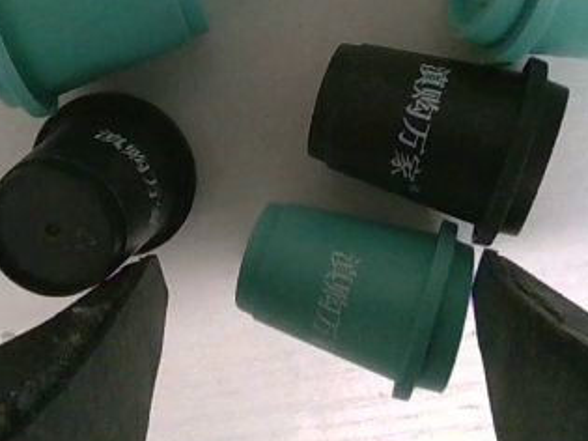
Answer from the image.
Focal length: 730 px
Depth of the black capsule near (88,195) from the viewer? Answer: 12.3 cm
Estimate the distance from the camera to pixel (150,240). Answer: 14.9 cm
Tell me the distance from the camera to the teal capsule near (351,298). Answer: 13.8 cm
Length of the straight line joining the teal capsule near (351,298) and the black capsule near (88,195)? Answer: 5.1 cm
Pixel (471,124) or pixel (579,135), farther from camera? Answer: pixel (579,135)
How far does pixel (486,83) lie from the point of view of this shot? Answer: 12.9 cm
pixel (195,51) or pixel (17,21) nearer to camera Answer: pixel (17,21)
Tell me how far into the scene pixel (230,359) sits, measured from the camera. Answer: 17.5 cm
